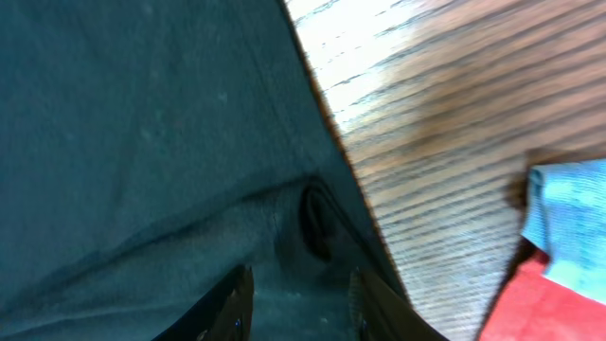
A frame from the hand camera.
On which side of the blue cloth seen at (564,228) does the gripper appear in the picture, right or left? left
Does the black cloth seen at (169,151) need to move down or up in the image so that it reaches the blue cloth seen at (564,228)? down
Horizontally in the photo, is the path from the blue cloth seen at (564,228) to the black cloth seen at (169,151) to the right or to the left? left
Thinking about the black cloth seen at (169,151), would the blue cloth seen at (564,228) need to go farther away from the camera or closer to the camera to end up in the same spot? farther
